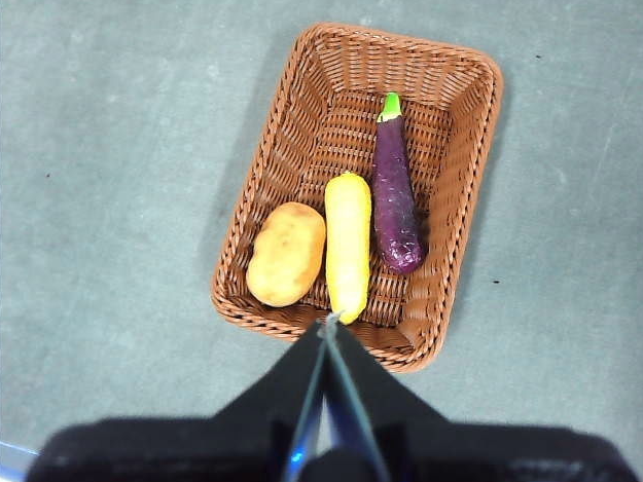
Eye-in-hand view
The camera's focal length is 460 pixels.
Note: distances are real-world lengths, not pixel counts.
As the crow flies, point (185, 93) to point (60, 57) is 154 millimeters.
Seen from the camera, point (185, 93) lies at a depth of 503 millimeters.
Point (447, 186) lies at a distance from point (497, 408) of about 202 millimeters.
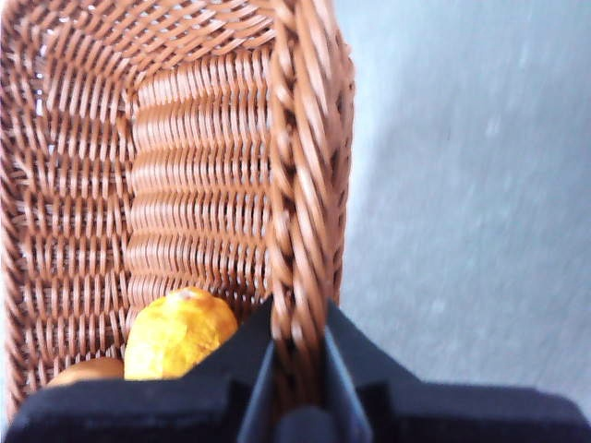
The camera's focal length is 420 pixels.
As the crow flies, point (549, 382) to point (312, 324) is 298 millimeters.
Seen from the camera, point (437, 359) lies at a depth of 353 millimeters.
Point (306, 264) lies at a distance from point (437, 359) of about 297 millimeters.
